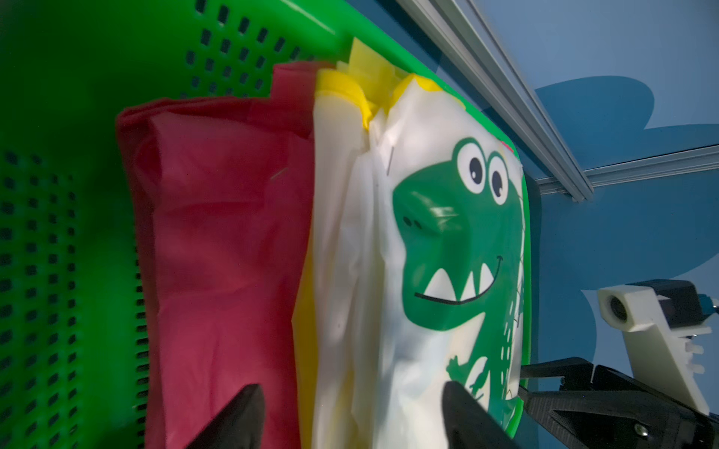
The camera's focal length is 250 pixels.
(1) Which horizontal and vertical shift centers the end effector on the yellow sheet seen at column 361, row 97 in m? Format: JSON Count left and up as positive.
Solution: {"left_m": -0.002, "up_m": 0.088}
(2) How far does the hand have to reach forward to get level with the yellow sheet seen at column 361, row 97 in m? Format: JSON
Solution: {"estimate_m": 0.049}
